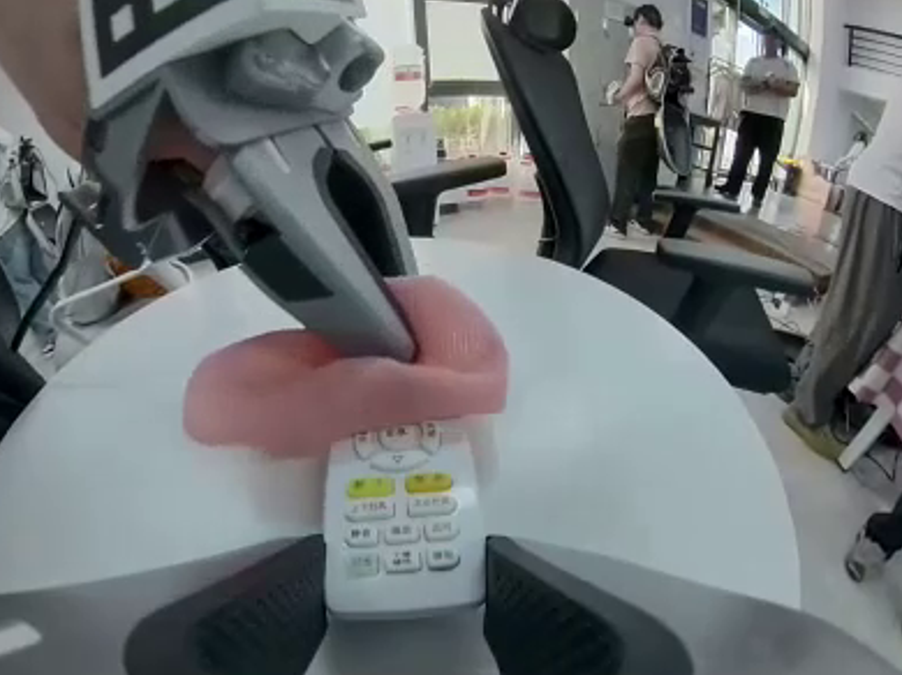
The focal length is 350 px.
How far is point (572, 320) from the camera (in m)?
0.233
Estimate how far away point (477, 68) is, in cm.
251.1
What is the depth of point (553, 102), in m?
0.584
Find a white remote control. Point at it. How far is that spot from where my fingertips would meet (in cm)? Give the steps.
Where the fingertips would meet: at (389, 529), depth ≈ 10.7 cm
White remote control: at (403, 512), depth ≈ 10.0 cm
Forward = object depth − fingertip depth = 10.0 − 10.7 = -0.7 cm
Right of the fingertips ≈ 0.5 cm
Down from the fingertips ≈ -0.9 cm
Distance = √(forward² + right² + down²) = √((-0.7)² + 0.5² + (-0.9)²) = 1.2 cm
